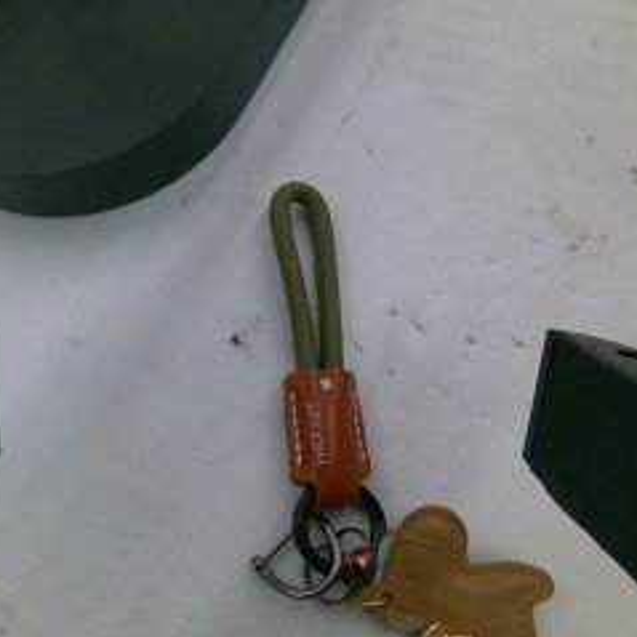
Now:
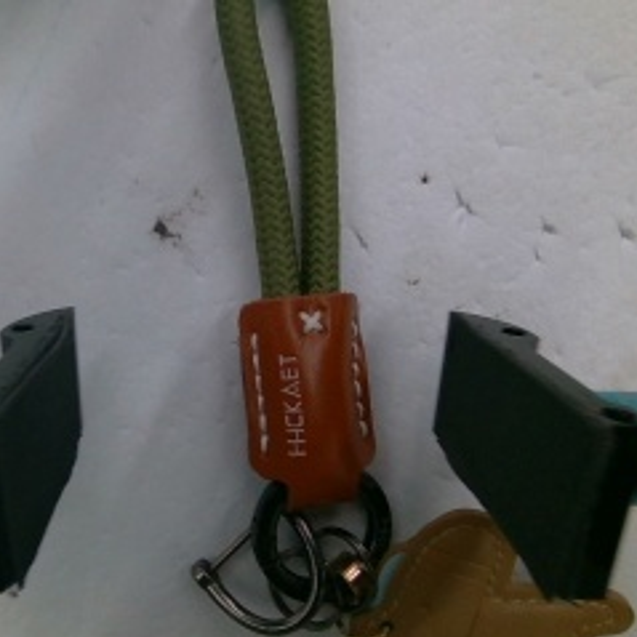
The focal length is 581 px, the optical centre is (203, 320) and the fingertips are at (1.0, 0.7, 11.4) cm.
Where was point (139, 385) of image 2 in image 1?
[217, 435]
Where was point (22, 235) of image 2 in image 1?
[150, 343]
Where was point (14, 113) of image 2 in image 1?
[150, 276]
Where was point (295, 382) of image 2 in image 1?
[317, 418]
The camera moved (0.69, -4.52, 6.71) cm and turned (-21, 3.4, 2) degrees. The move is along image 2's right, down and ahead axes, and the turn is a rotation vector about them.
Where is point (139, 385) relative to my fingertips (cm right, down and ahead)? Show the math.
In image 1: (217, 435)
Lens distortion: small
Without the rotation = (217, 435) rotated by (21, -3.4, -2) degrees = (182, 220)
Disparity in y = 220 - 385 = -165 px
Pixels from centre = 220 - 320 = -100 px
Depth = (focal length × move down - pixels from centre × move ahead) / disparity = (581 × (-4.52) - (-100) × 6.71) / (-165) = (-2626.12 - (-671)) / (-165) = -1955.12 / (-165) = 11.8 cm
Right of the camera = (x - centre x) × depth / focal length = (139 - 203) × 11.8 / 581 = -1.3 cm
Down from the camera = (y - centre y) × depth / focal length = (385 - 320) × 11.8 / 581 = 1.3 cm
From the fingertips = (right, down, depth) - fingertips = (-1.3, 1.3, 11.8) - (1.0, 0.7, 11.4) = (-2.3, 0.6, 0.4) cm
Between the fingers? maybe
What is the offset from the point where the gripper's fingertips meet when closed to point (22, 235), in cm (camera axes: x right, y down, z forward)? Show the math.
In image 1: (150, 343)
Lens distortion: small
Without the rotation = (150, 343) rotated by (21, -3.4, -2) degrees = (108, 125)
Disparity in y = 125 - 235 = -110 px
Pixels from centre = 125 - 320 = -195 px
Depth = (focal length × move down - pixels from centre × move ahead) / disparity = (581 × (-4.52) - (-195) × 6.71) / (-110) = (-2626.12 - (-1308.45)) / (-110) = -1317.67 / (-110) = 12.0 cm
Right of the camera = (x - centre x) × depth / focal length = (22 - 203) × 12.0 / 581 = -3.7 cm
Down from the camera = (y - centre y) × depth / focal length = (235 - 320) × 12.0 / 581 = -1.8 cm
From the fingertips = (right, down, depth) - fingertips = (-3.7, -1.8, 12.0) - (1.0, 0.7, 11.4) = (-4.7, -2.5, 0.6) cm
Between the fingers? no
